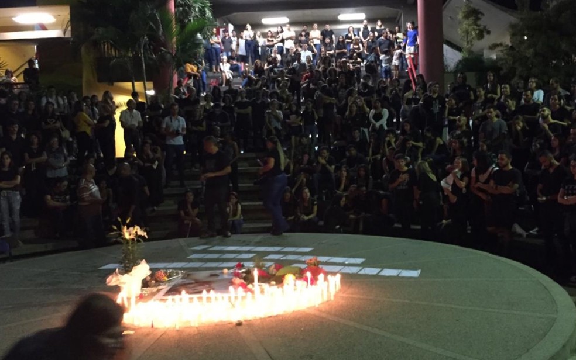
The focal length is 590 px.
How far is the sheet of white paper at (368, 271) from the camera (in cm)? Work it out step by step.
Edge pixels: (359, 271), (380, 271)
True size ≈ 28.0 cm
Size in the image = 380 - 359 = 21 px
Depth = focal length * true size / size in the image = 590 * 28.0 / 21 = 786.7 cm
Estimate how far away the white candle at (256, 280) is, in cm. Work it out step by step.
Edge pixels: (255, 267), (256, 292)
True size ≈ 27.7 cm
Size in the image = sqrt((256 - 255)^2 + (292 - 267)^2) = 25 px
Depth = focal length * true size / size in the image = 590 * 27.7 / 25 = 653.7 cm
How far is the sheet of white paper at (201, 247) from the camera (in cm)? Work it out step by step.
Edge pixels: (190, 249), (210, 246)
True size ≈ 34.5 cm
Size in the image = sqrt((210 - 190)^2 + (249 - 246)^2) = 20 px
Depth = focal length * true size / size in the image = 590 * 34.5 / 20 = 1017.8 cm
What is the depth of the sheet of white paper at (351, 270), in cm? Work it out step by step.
Edge pixels: (338, 272), (362, 267)
True size ≈ 33.2 cm
Size in the image = sqrt((362 - 338)^2 + (272 - 267)^2) = 25 px
Depth = focal length * true size / size in the image = 590 * 33.2 / 25 = 783.5 cm
